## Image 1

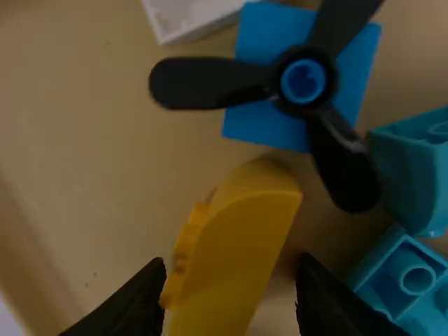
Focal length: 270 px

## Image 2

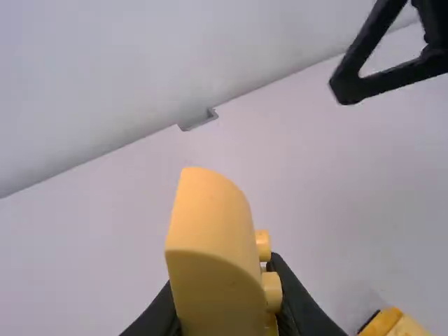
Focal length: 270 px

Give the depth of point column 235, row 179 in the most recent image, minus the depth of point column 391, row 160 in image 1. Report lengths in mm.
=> 284
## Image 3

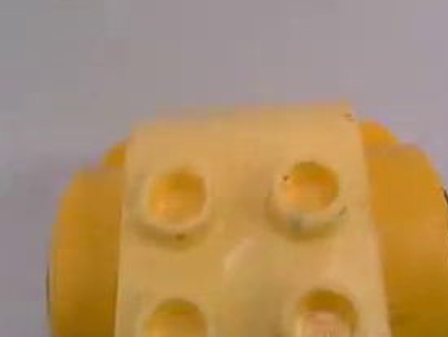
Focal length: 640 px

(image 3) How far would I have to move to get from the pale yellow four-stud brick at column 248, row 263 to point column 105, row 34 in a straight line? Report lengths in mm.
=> 88
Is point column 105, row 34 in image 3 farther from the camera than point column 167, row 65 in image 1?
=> Yes.
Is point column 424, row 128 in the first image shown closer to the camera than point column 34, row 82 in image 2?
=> Yes.
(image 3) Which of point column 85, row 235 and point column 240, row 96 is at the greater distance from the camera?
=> point column 240, row 96
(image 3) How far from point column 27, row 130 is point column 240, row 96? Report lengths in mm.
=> 46
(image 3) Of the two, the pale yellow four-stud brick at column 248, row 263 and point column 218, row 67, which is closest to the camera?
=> pale yellow four-stud brick at column 248, row 263
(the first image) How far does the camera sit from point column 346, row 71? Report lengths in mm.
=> 63
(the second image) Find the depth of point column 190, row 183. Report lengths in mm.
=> 77
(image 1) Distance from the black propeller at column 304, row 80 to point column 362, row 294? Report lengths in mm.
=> 66
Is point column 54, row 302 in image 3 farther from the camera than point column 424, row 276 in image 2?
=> No.
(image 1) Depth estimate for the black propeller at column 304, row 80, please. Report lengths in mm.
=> 60
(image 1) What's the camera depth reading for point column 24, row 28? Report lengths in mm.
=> 85
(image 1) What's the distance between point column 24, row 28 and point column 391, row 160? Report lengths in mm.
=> 117
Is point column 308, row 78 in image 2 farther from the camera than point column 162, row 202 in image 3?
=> Yes.
